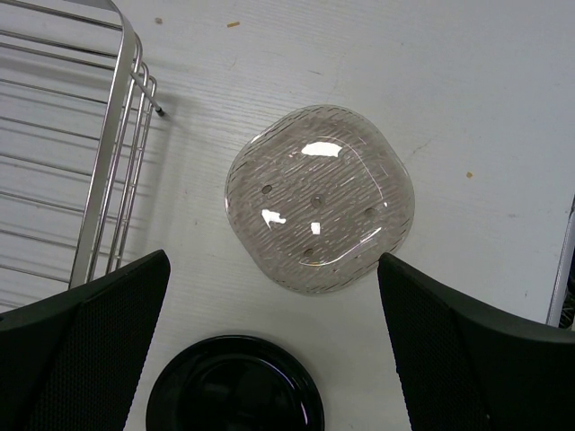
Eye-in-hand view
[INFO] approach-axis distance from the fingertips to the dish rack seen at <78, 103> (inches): 7.6
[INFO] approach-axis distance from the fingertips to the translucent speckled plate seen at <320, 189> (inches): 5.3
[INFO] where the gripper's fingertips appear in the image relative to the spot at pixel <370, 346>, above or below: above
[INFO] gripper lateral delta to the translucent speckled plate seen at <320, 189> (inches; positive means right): 1.3
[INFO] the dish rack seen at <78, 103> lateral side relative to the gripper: left
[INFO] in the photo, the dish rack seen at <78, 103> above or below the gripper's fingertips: above
